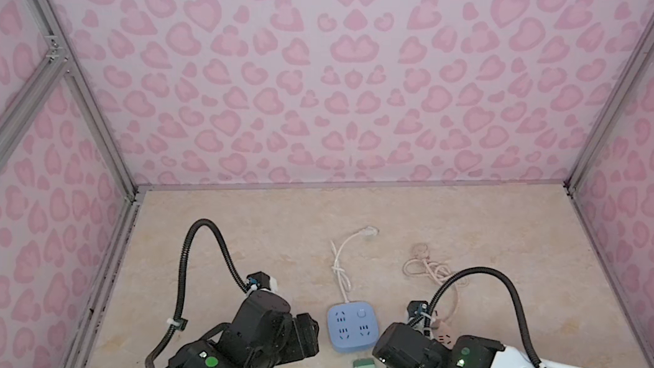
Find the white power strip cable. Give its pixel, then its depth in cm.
(368, 231), 111.2 cm
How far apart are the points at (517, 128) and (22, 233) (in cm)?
109.7
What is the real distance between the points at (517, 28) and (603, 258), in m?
0.592
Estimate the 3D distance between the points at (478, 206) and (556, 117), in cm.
27.5
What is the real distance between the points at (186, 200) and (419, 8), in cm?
72.3
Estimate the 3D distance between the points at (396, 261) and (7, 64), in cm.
85.2
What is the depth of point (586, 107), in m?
1.088
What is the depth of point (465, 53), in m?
0.994
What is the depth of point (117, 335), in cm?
97.2
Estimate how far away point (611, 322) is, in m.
0.979
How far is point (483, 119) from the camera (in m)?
1.113
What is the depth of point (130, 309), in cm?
101.6
